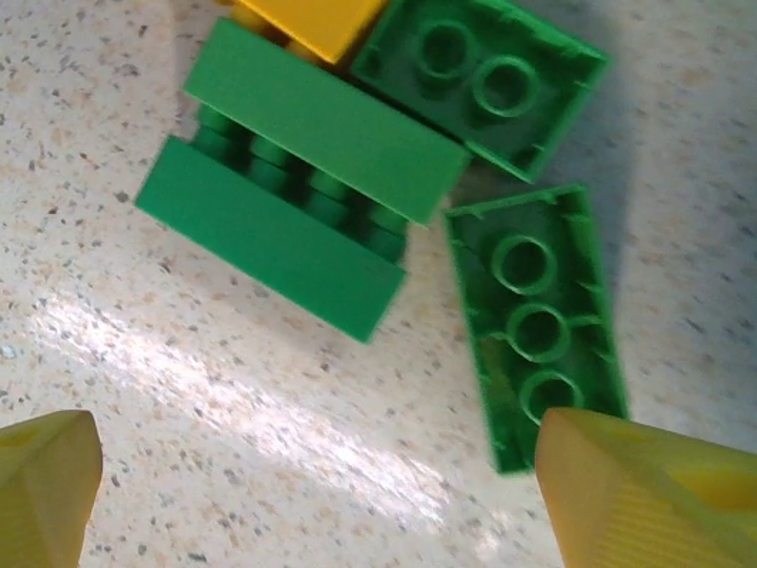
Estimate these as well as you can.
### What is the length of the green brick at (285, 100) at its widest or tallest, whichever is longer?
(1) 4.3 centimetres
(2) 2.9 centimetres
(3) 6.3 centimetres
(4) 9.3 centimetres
3

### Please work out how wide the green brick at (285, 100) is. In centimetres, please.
1.9 centimetres.

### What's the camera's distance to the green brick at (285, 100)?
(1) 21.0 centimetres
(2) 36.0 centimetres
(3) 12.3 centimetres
3

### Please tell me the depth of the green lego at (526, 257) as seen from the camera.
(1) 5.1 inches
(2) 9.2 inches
1

